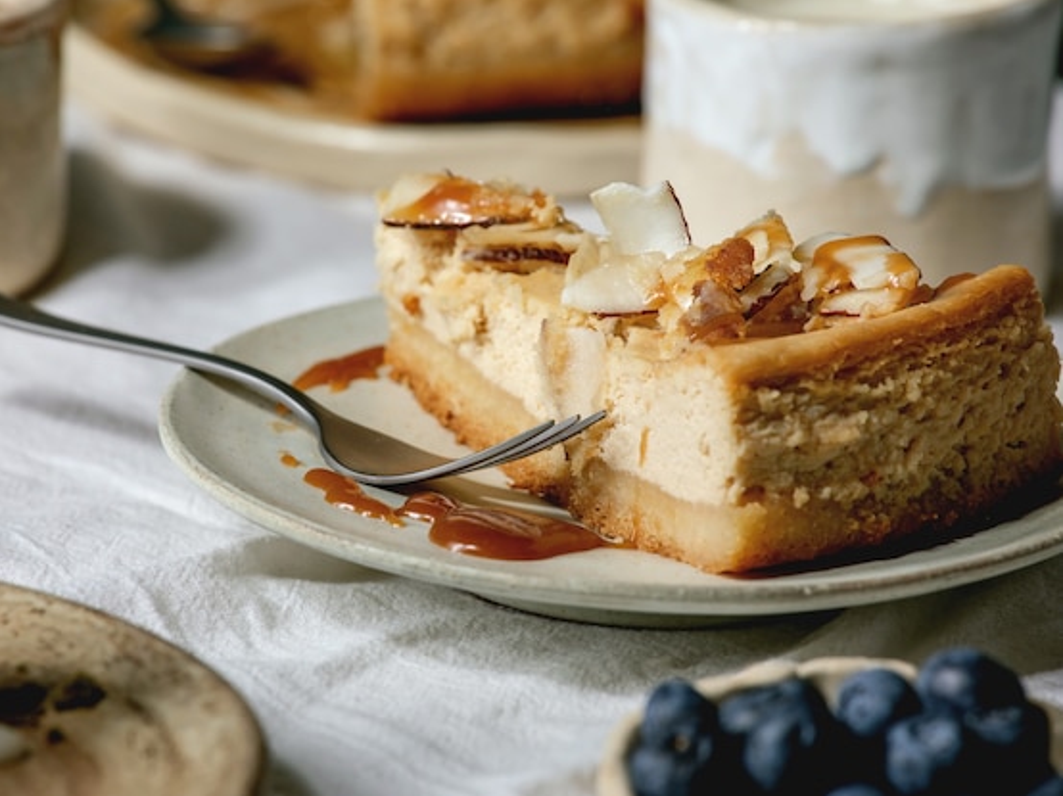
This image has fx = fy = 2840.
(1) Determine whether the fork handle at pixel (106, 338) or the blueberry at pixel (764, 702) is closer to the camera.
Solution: blueberry
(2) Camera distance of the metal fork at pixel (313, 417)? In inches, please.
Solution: 23.1
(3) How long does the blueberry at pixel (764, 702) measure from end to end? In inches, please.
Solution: 0.6
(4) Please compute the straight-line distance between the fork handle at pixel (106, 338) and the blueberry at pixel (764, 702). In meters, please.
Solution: 0.220
